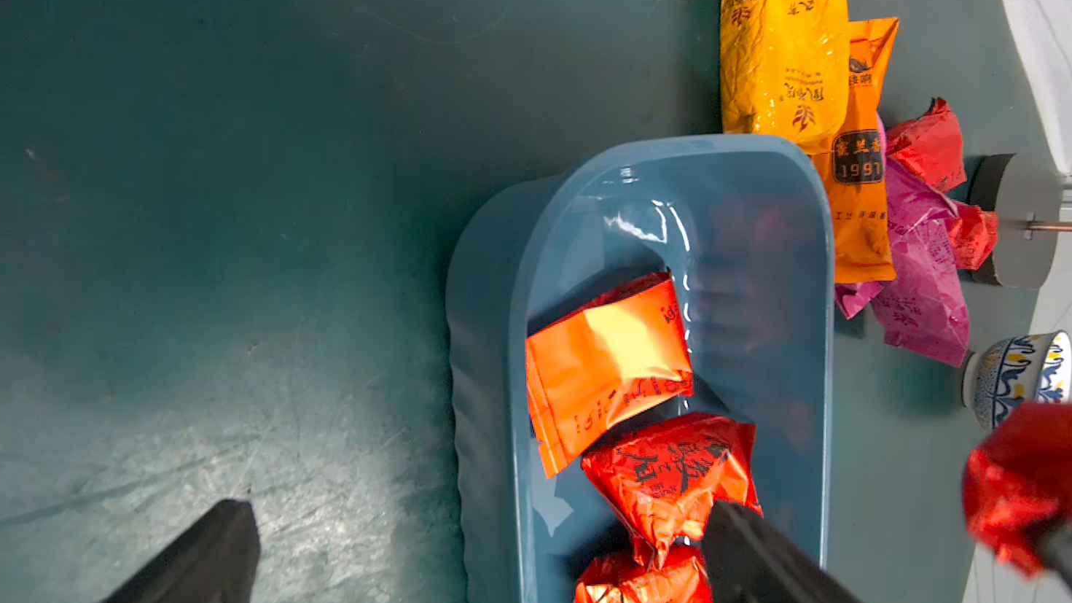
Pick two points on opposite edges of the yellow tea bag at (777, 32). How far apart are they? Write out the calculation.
Real size: about 6.1 cm
Opposite edges: (720, 30), (848, 35)
Size in pixels = sqrt((848 - 720)^2 + (35 - 30)^2) = 128 px
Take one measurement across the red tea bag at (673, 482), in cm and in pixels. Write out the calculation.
Real size: about 7.0 cm
Opposite edges: (617, 513), (754, 440)
Size in pixels = sqrt((754 - 617)^2 + (513 - 440)^2) = 155 px
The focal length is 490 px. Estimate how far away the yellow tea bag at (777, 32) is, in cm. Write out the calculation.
Distance = focal length * real size / size in pixels = 490 * 6.1 / 128 = 23.4 cm
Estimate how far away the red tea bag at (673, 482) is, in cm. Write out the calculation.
Distance = focal length * real size / size in pixels = 490 * 7.0 / 155 = 22.1 cm
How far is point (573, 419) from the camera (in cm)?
19.2
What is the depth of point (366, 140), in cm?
16.6
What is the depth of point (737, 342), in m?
0.230
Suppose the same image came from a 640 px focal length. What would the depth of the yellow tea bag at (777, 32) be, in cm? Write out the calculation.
Distance = focal length * real size / size in pixels = 640 * 6.1 / 128 = 30.5 cm
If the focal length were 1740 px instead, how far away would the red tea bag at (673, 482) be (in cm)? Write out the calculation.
Distance = focal length * real size / size in pixels = 1740 * 7.0 / 155 = 78.6 cm
